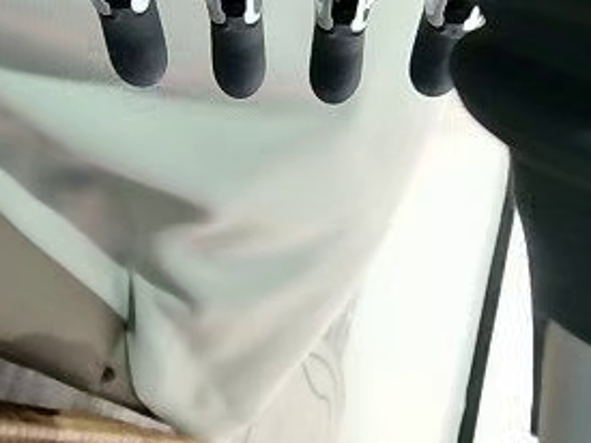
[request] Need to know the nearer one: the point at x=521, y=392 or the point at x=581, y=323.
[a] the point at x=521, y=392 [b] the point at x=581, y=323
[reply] b
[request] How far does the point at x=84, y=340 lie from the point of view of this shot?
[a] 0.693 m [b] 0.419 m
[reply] b
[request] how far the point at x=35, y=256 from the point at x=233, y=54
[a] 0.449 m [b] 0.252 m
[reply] b
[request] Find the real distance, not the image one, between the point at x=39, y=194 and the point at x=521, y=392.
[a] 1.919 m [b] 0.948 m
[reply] a
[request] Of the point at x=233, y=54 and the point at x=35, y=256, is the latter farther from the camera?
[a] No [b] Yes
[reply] b
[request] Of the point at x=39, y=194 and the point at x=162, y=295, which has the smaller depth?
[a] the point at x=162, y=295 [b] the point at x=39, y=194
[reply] b
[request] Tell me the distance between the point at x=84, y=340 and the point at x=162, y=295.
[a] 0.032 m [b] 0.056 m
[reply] b
